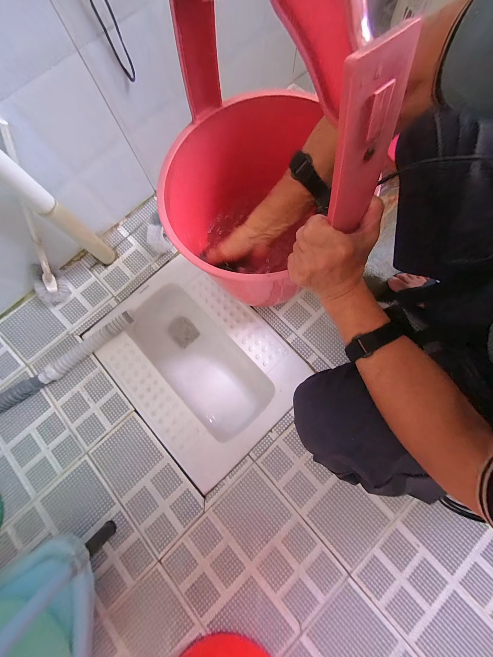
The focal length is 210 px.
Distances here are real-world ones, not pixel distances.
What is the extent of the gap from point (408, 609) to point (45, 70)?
1.25 meters

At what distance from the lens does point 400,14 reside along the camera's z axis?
0.71m

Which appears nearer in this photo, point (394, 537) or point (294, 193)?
point (294, 193)

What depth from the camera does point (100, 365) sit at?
58.9cm

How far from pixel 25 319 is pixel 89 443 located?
1.297ft

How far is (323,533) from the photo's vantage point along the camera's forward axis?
482 millimetres

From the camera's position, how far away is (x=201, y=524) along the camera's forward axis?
49.5 centimetres

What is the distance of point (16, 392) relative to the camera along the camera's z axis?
0.54m

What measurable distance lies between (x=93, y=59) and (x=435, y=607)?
1.27 meters

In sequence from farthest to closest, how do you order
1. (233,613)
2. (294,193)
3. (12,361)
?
1. (12,361)
2. (233,613)
3. (294,193)

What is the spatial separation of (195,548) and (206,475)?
5.75 inches

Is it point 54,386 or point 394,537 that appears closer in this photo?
point 394,537

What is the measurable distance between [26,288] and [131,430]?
0.50m

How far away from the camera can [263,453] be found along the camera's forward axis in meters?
0.52

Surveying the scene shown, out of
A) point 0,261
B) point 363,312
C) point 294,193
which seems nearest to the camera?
point 363,312

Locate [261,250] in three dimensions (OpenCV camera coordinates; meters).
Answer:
(0.025, -0.132, 0.364)

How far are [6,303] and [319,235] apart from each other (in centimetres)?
83.8

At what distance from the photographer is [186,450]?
541 mm

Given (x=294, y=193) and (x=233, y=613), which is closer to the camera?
(x=294, y=193)

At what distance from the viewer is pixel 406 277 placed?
1.835 ft

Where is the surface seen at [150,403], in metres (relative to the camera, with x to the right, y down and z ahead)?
(-0.250, 0.196, 0.563)

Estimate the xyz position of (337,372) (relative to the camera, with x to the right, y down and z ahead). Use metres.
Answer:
(0.137, 0.067, 0.324)

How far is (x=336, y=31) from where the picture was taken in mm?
145
